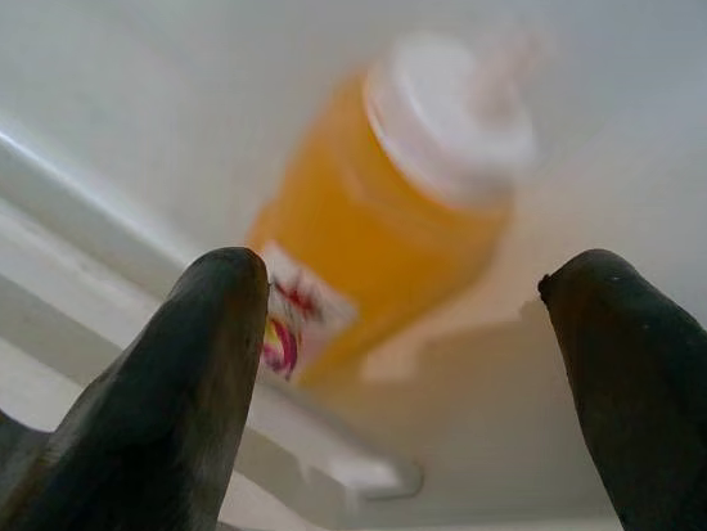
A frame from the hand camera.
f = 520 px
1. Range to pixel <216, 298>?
7.7 centimeters
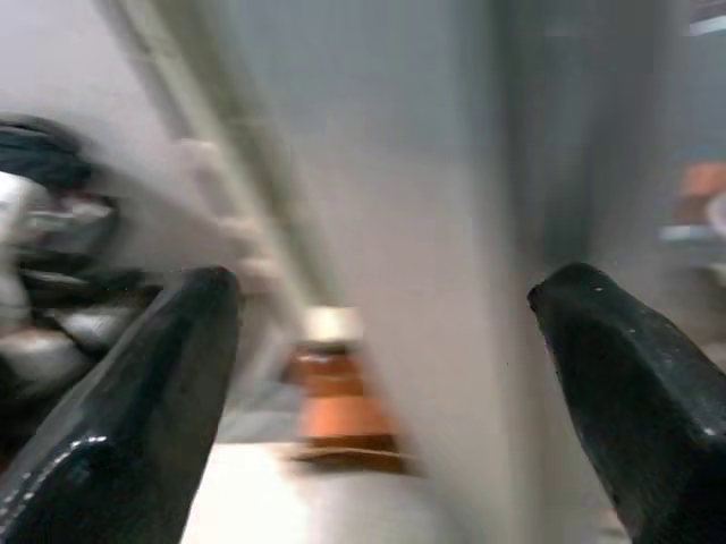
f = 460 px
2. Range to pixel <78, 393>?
6.0 centimeters
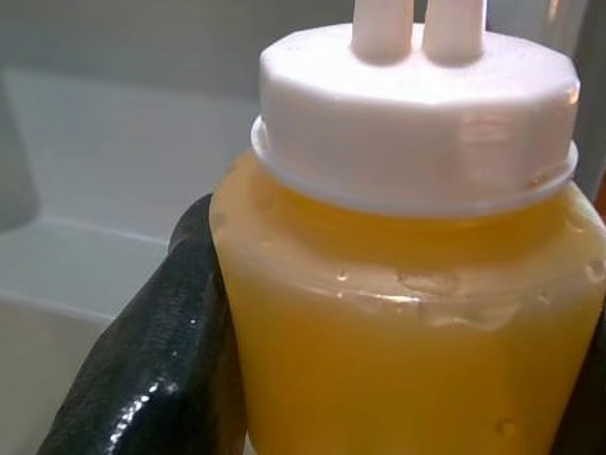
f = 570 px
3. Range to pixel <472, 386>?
5.9 centimeters
